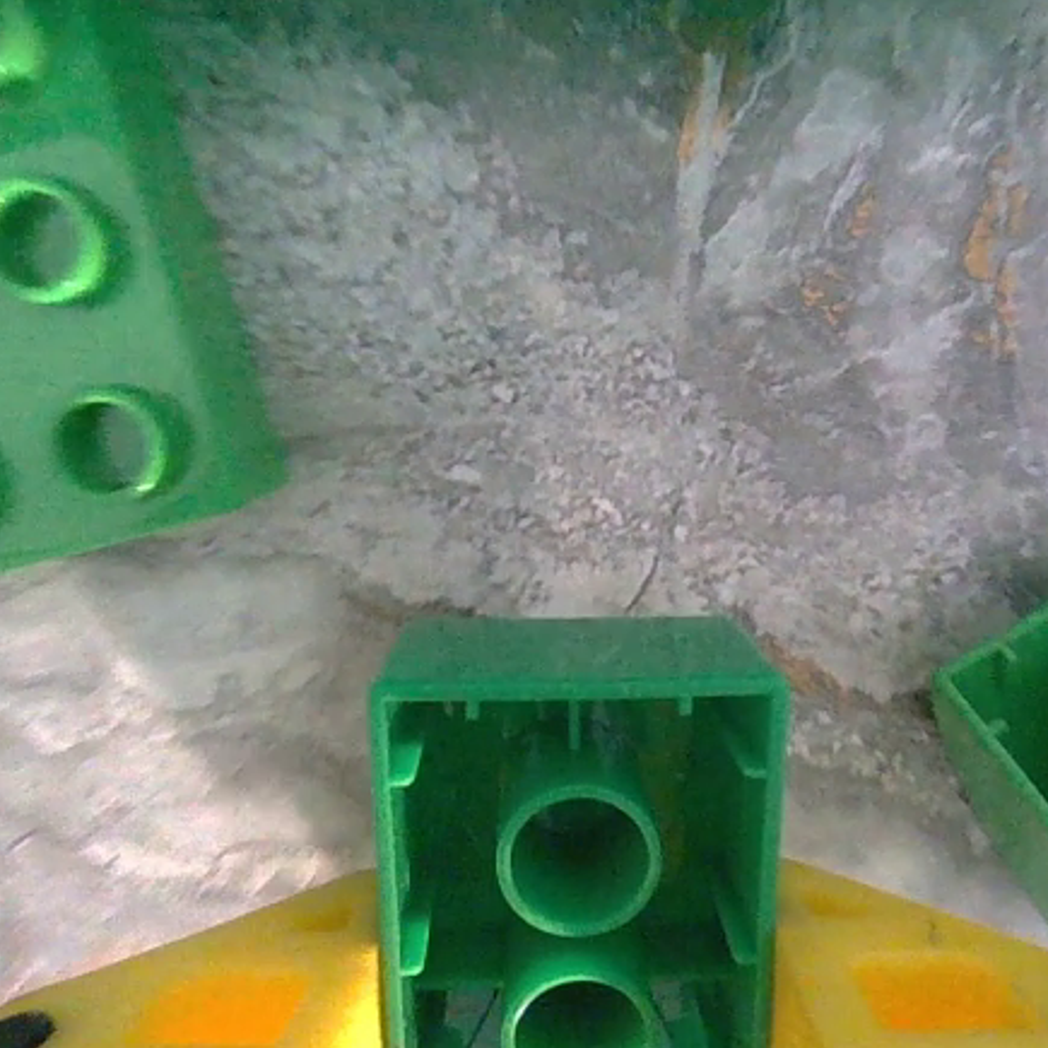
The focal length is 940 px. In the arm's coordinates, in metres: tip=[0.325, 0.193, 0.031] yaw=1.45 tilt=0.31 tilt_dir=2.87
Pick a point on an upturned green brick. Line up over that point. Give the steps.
Upturned green brick: at (577, 822)
Spot straight below the gripper: (578, 913)
Gap right in the image ≈ 0.000 m
Gap up in the image ≈ 0.010 m
Image right, in the arm's axes = (cos(yaw), sin(yaw)) = (cos(1.45), sin(1.45)) = (0.121, 0.993)
Image up, in the arm's axes = (-sin(yaw), cos(yaw)) = (-0.993, 0.121)
Move = gap right * image right + gap up * image up = 0.000 * (0.121, 0.993) + 0.010 * (-0.993, 0.121) = (-0.010, 0.001) m
Goal = tip + move = (0.325, 0.193) + (-0.010, 0.001) = (0.315, 0.194) m
Length of the move = sqrt((-0.010)^2 + 0.001^2) = 0.010 m
Lined up before moving (within 0.02 m)? 0.010 < 0.02, so yes
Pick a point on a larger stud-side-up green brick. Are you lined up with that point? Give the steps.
Larger stud-side-up green brick: at (10, 340)
Spot straight below the gripper: (578, 913)
Gap right in the image ≈ -0.044 m
Gap up in the image ≈ 0.056 m
Image right, in the arm's axes = (cos(yaw), sin(yaw)) = (cos(1.45), sin(1.45)) = (0.121, 0.993)
Image up, in the arm's axes = (-sin(yaw), cos(yaw)) = (-0.993, 0.121)
Move = gap right * image right + gap up * image up = -0.044 * (0.121, 0.993) + 0.056 * (-0.993, 0.121) = (-0.061, -0.037) m
Goal = tip + move = (0.325, 0.193) + (-0.061, -0.037) = (0.264, 0.156) m
Length of the move = sqrt((-0.061)^2 + (-0.037)^2) = 0.071 m
Lined up (within 0.02 m)? 0.071 >= 0.02, so no
